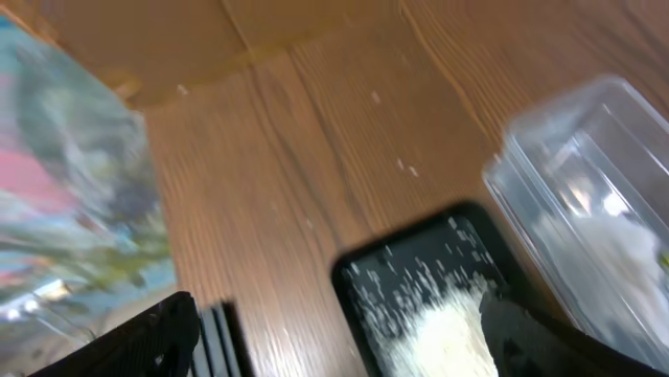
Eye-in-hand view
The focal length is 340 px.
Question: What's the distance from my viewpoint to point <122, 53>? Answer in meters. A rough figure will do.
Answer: 0.47 meters

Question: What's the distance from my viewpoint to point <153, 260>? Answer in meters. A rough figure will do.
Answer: 1.05 meters

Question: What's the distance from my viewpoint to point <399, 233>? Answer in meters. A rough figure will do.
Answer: 0.41 meters

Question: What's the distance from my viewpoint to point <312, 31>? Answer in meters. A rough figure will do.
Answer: 0.56 meters

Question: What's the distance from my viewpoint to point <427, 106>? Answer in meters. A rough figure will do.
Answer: 0.48 meters

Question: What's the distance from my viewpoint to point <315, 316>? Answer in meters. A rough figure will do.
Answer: 0.40 meters

